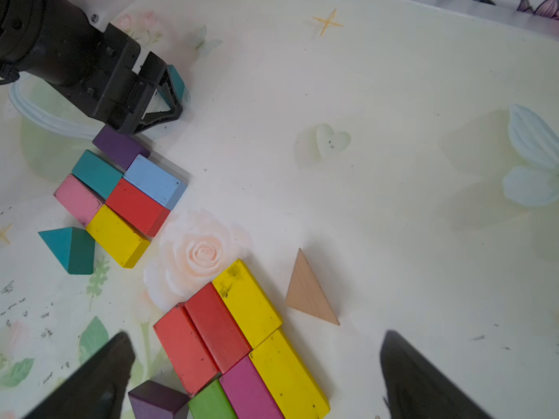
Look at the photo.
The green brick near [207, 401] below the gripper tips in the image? yes
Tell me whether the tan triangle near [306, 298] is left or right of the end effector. right
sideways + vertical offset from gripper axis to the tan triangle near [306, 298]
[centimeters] right by 3.6 centimeters and down by 6.6 centimeters
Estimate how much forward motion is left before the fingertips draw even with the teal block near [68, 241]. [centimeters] 14.0 centimeters
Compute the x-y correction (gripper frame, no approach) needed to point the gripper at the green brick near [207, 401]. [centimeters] left by 3.7 centimeters and down by 13.6 centimeters
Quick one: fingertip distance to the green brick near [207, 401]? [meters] 0.150 meters
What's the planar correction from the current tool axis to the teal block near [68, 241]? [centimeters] left by 17.5 centimeters and down by 6.4 centimeters
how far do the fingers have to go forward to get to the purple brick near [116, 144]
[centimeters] 21.1 centimeters
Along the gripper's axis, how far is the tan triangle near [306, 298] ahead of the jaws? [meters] 0.081 meters
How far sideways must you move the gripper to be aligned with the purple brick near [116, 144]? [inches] left by 5.9 inches
